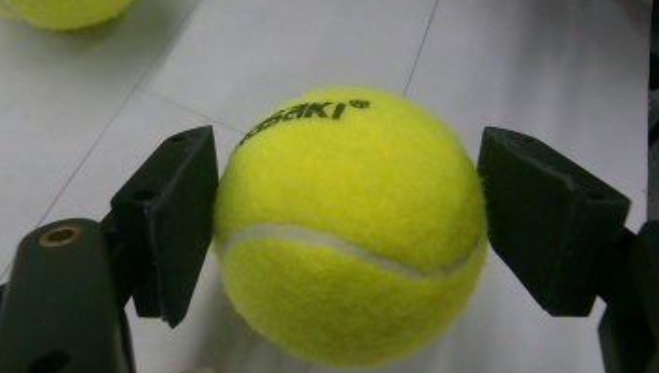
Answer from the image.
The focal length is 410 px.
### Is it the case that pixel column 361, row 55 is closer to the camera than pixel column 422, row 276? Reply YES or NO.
NO

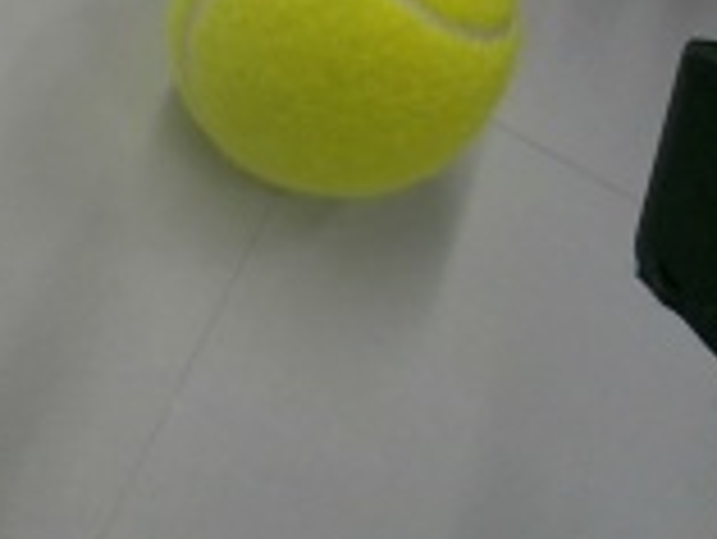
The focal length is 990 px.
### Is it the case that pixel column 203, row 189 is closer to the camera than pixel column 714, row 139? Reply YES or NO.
NO

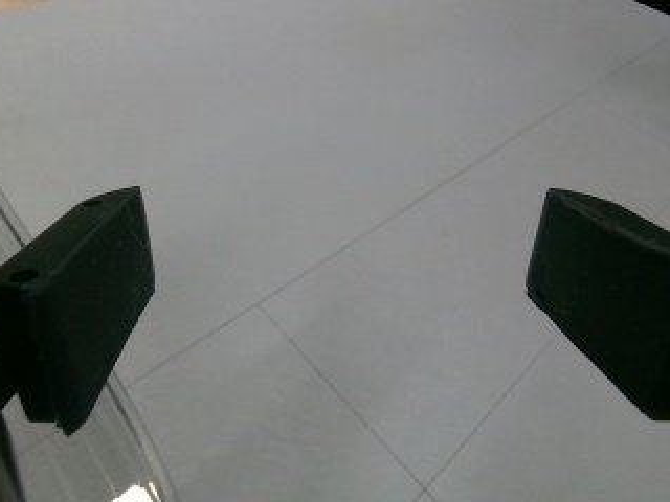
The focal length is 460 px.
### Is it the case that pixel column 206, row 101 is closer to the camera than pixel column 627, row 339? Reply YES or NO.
NO

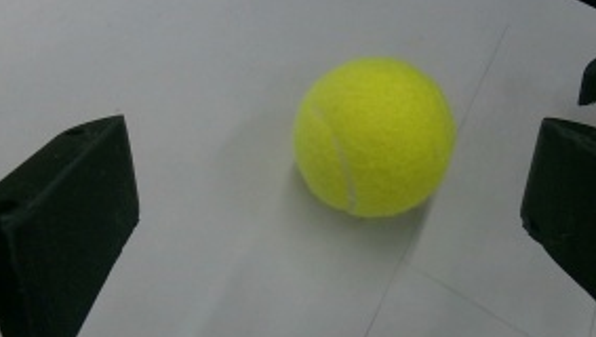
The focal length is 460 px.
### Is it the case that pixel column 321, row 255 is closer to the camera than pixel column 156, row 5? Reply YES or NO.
YES

